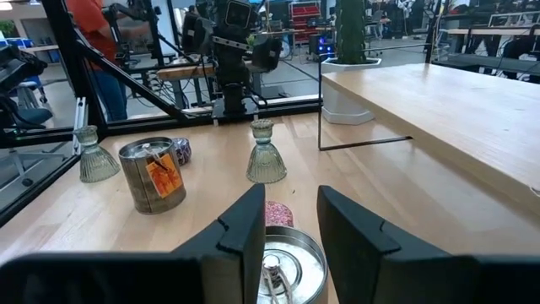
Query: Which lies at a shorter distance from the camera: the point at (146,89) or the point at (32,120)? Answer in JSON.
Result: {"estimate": "point at (146,89)"}
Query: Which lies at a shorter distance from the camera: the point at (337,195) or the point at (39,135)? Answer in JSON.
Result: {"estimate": "point at (337,195)"}
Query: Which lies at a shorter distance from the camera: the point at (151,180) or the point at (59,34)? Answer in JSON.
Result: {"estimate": "point at (151,180)"}
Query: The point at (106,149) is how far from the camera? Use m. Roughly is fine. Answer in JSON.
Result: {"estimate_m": 0.65}
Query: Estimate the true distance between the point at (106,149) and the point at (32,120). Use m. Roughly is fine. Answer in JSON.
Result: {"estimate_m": 2.36}
